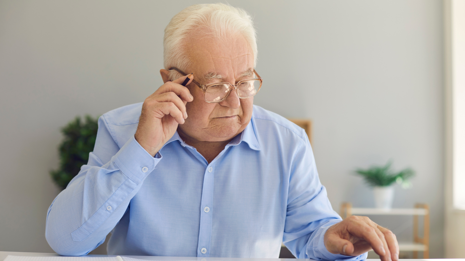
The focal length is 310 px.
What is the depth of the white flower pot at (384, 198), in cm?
293.4
